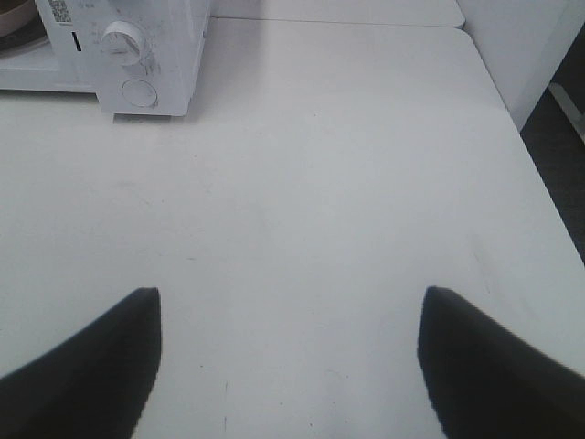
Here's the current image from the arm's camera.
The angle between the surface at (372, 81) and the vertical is 90 deg.
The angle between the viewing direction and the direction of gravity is 38 deg.
